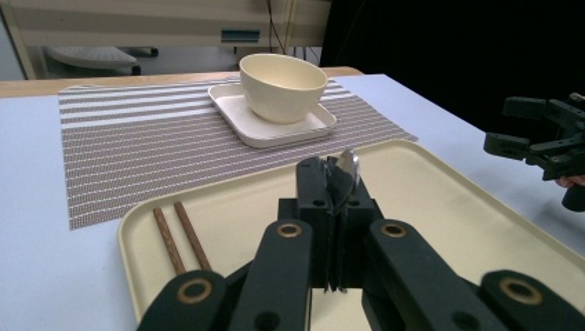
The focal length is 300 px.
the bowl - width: 10.2 centimeters
